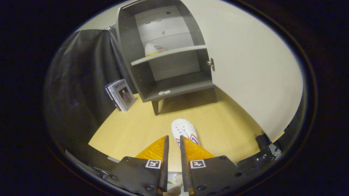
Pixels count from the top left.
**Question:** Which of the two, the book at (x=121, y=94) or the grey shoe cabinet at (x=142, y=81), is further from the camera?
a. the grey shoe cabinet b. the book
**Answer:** b.

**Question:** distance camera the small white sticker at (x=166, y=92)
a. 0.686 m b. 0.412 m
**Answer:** b.

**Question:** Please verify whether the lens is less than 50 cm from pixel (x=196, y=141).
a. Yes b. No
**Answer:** a.

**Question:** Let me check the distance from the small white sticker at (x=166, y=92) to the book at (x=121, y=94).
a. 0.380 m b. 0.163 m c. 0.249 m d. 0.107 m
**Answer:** a.

